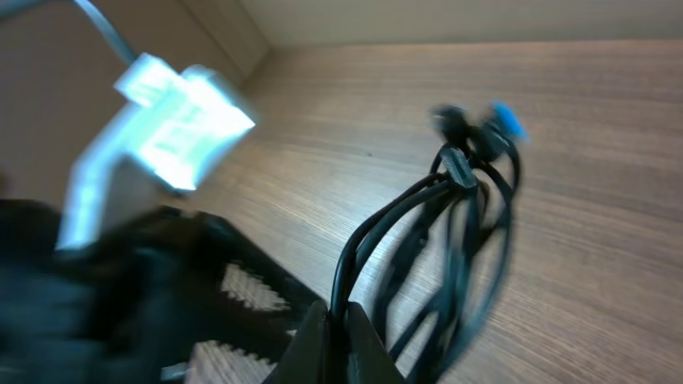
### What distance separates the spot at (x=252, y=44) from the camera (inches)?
approximately 33.5 in

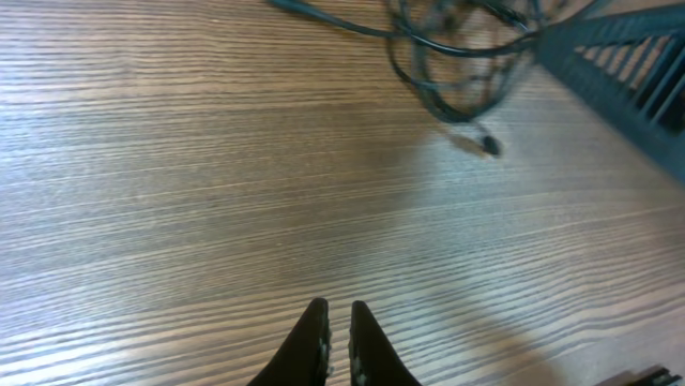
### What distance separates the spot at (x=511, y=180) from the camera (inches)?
approximately 11.8 in

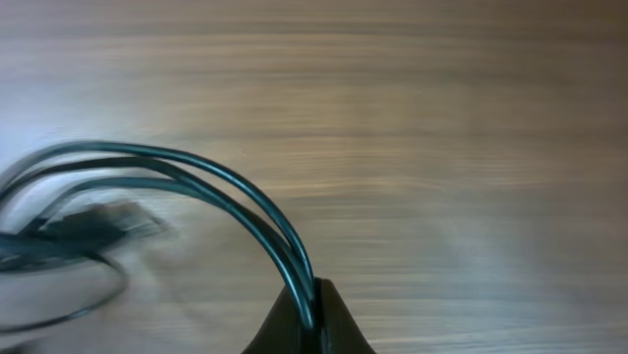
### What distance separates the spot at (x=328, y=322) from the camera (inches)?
approximately 2.6 in

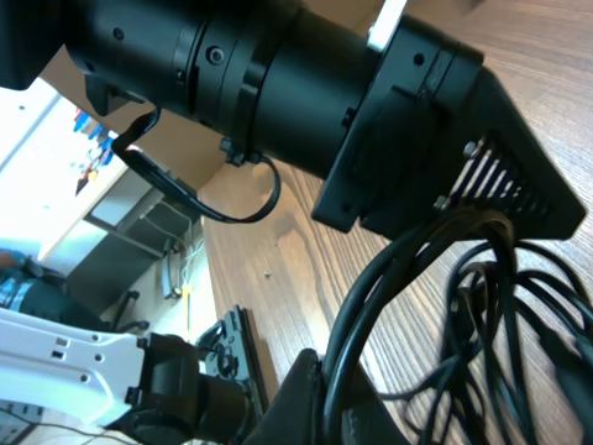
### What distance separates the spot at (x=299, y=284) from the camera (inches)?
approximately 20.5 in

